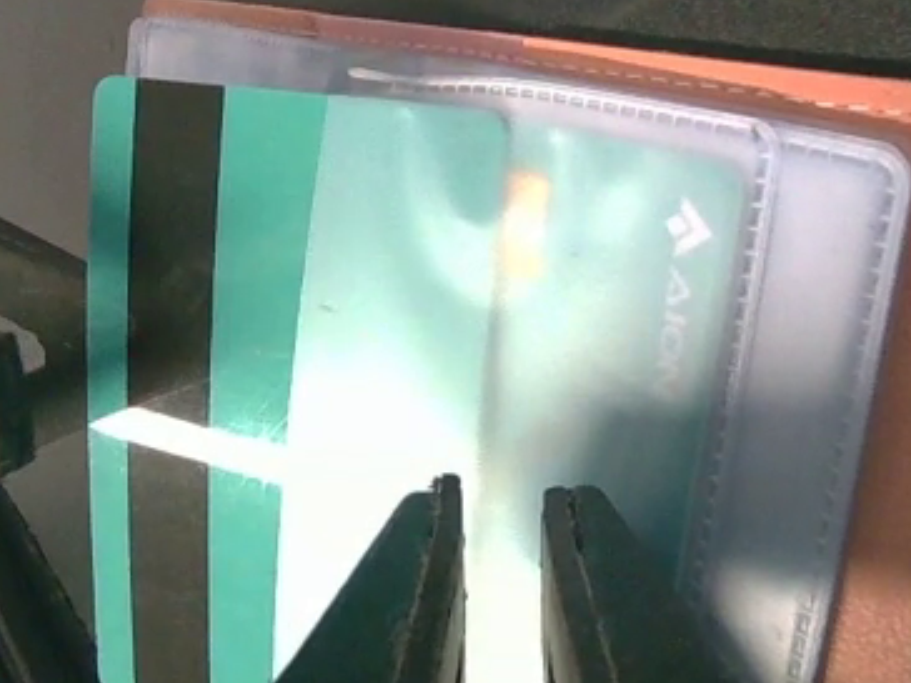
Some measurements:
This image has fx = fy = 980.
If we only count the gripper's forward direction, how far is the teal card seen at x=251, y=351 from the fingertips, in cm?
2.7 cm

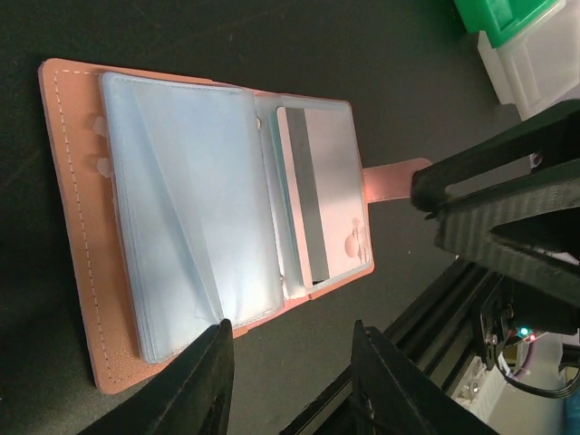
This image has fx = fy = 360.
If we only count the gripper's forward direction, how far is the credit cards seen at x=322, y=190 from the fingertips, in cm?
9.8 cm

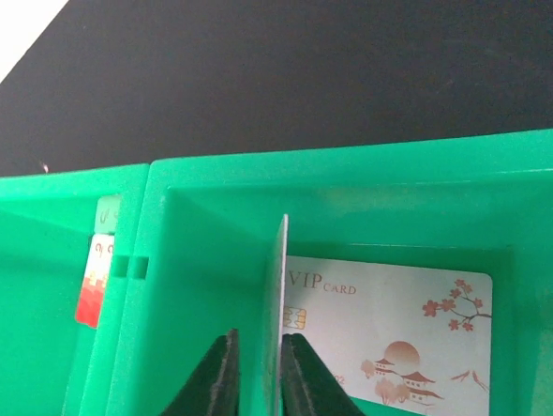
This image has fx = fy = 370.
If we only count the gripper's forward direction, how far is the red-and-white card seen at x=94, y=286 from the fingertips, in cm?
10.6 cm

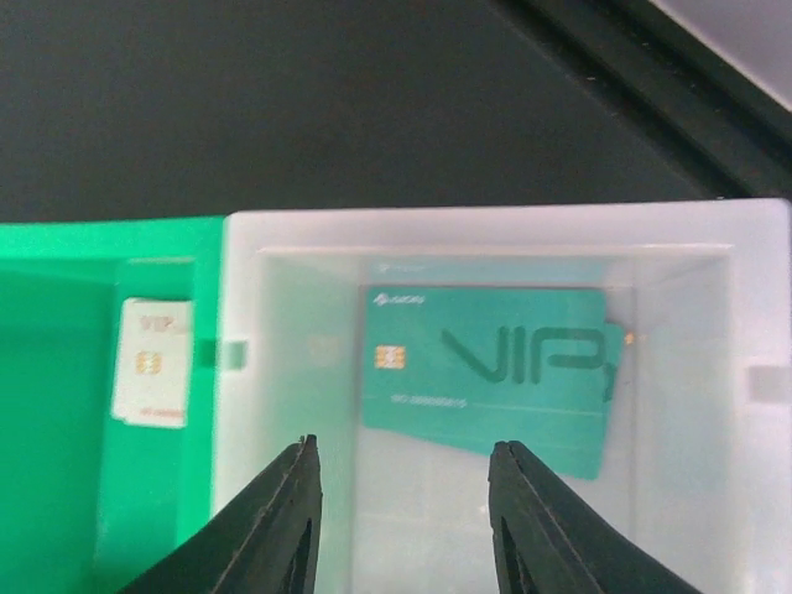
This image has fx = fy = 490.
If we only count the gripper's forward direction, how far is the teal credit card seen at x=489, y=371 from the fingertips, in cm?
7.3 cm

